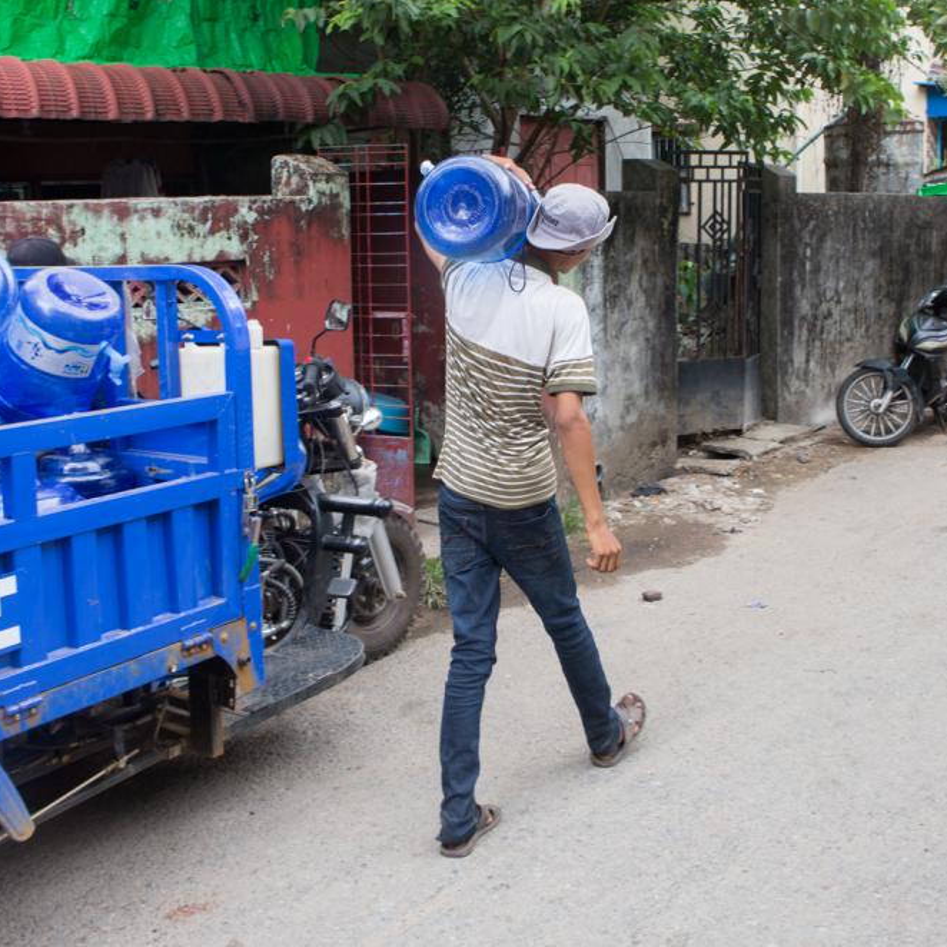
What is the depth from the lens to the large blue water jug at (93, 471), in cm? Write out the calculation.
Edge pixels: (40, 456), (136, 484)
Actual span across the line of sight ≈ 29.6 cm
Span in the image = √((136 − 40)² + (484 − 456)²) = 100 px
Focal length ≈ 1400 px
Depth = focal length × actual span ÷ span in the image = 1400 × 29.6 ÷ 100 = 414.4 cm
